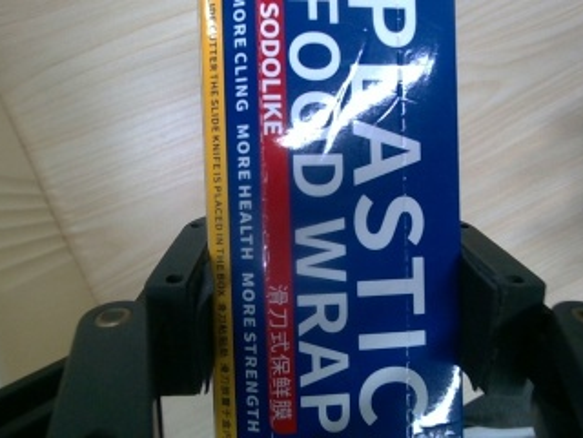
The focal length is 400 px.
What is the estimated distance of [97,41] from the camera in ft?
0.829

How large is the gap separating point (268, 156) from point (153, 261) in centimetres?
21.7

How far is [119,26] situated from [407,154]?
0.811 ft

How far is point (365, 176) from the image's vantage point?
0.083 metres

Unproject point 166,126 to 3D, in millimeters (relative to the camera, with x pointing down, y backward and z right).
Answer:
(-63, -268, -85)

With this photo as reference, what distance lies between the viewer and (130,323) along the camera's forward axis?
6.3 centimetres

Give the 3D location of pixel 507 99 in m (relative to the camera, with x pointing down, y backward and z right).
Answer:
(-0.098, -0.326, 0.178)

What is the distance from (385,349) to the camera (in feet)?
0.272

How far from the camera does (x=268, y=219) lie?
0.081 m

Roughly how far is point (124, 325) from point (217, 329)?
22 mm

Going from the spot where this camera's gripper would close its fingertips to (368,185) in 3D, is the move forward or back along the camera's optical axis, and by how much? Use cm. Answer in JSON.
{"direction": "back", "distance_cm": 3.0}

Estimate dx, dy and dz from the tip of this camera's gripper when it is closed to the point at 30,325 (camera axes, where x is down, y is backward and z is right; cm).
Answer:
(3.7, -4.6, -11.6)

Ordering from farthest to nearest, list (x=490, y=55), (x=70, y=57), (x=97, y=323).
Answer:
(x=490, y=55) → (x=70, y=57) → (x=97, y=323)

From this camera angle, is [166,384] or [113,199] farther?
[113,199]

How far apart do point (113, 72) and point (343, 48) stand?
22.5 centimetres

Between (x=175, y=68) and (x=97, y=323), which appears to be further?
(x=175, y=68)

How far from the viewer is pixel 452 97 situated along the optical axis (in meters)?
0.084

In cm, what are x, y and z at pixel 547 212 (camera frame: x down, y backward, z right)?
(-0.6, -34.4, 22.2)

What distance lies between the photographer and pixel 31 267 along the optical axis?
0.186m

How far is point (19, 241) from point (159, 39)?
0.158 metres

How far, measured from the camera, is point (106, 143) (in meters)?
0.260

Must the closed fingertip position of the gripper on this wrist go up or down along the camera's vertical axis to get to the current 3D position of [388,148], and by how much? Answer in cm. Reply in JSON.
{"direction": "up", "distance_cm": 2.1}

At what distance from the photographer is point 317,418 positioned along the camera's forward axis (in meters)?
0.082

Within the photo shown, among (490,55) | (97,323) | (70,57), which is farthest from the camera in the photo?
(490,55)

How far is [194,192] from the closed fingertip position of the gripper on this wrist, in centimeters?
18.1
